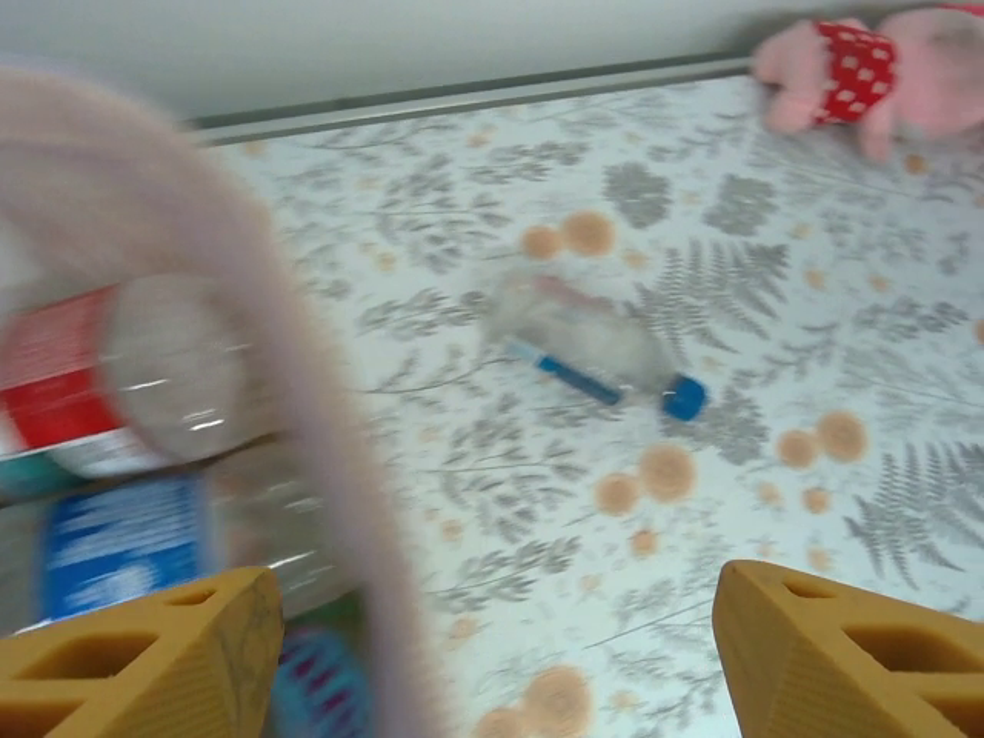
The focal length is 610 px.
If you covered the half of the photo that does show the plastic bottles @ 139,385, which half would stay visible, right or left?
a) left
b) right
b) right
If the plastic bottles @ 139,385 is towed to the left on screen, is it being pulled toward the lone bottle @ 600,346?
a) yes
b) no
b) no
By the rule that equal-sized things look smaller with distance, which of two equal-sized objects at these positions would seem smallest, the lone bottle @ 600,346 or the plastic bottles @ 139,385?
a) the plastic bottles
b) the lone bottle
b) the lone bottle
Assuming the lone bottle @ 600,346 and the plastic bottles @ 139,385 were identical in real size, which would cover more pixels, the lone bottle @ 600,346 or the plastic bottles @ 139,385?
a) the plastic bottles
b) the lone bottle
a) the plastic bottles
